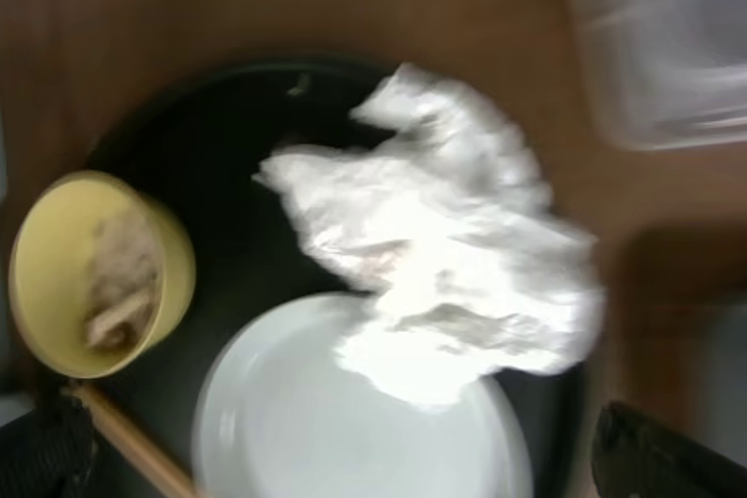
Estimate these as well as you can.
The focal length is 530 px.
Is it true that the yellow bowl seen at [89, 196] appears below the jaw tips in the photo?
No.
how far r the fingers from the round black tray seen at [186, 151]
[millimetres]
It measures 287 mm.
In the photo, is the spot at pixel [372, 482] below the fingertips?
Yes.
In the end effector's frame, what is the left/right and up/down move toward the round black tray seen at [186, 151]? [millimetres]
It's 102 mm left and 24 mm down.
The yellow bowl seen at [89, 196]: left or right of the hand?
Pretty sure it's left.
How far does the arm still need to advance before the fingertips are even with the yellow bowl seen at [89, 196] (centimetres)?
Roughly 24.4 cm.
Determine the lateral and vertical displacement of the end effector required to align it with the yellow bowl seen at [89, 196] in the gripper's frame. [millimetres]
It's 162 mm left and 48 mm down.
